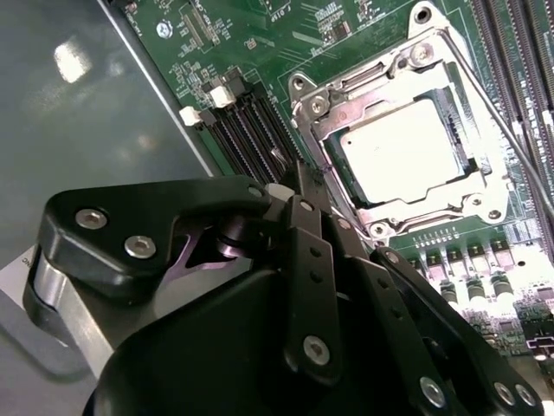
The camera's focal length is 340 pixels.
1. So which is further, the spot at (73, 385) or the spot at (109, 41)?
The spot at (109, 41)
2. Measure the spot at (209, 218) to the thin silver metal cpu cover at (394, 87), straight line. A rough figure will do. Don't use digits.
Nine centimetres
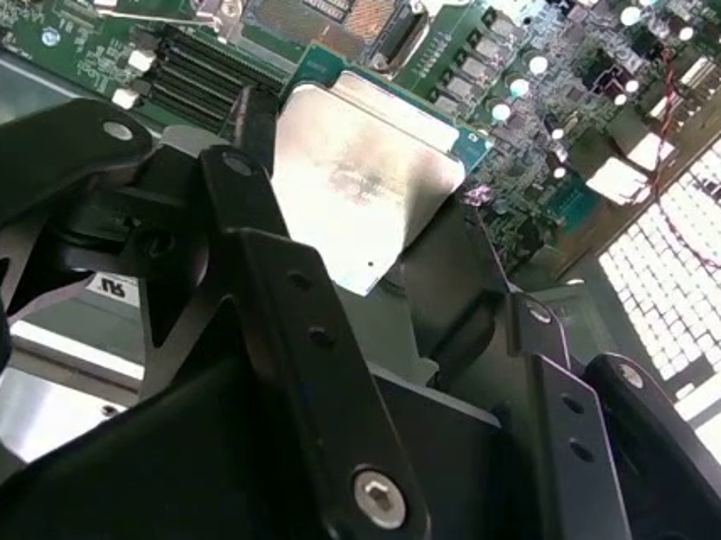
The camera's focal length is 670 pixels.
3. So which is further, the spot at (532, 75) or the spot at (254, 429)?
The spot at (532, 75)
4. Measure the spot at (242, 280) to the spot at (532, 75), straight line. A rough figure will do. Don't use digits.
Twenty-five centimetres
